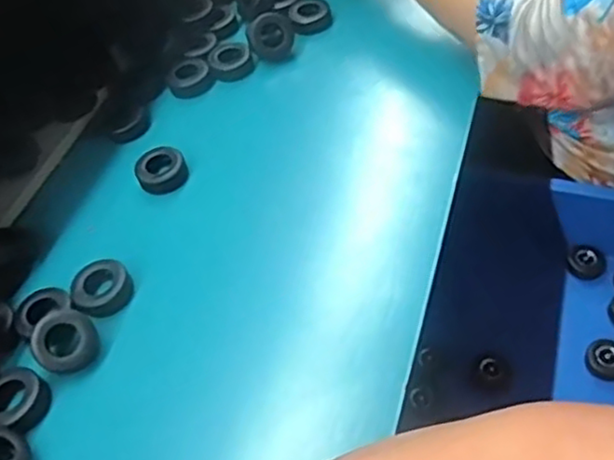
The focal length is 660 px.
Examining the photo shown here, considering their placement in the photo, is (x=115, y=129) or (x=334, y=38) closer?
(x=115, y=129)

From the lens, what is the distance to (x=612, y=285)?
69.4cm

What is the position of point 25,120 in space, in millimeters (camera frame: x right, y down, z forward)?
(-231, -90, 550)

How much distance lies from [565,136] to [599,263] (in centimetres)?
14.4

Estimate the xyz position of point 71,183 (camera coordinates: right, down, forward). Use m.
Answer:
(-0.182, -0.036, 0.515)

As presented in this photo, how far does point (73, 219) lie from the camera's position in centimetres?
49.1

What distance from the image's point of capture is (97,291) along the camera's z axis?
44.0 cm

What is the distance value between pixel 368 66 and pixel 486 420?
39.0 centimetres

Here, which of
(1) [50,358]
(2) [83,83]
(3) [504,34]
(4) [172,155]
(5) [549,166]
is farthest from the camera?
(5) [549,166]

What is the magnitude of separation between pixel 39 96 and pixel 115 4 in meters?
0.116

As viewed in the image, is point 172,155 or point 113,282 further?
point 172,155

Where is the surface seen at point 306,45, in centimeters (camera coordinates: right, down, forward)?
(-0.1, -16.7, 59.6)

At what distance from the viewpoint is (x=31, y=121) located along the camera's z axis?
0.550 meters

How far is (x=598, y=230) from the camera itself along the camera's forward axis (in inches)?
27.53

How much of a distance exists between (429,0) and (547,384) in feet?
1.217

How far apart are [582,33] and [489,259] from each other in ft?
0.866

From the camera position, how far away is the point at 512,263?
25.49 inches

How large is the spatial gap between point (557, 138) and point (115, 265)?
0.477 meters

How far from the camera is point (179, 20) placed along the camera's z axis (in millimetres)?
604

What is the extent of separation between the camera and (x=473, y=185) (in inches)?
24.89

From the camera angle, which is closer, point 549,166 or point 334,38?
point 334,38

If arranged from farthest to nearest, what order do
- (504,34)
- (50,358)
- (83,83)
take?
(83,83), (504,34), (50,358)

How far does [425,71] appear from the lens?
1.993ft
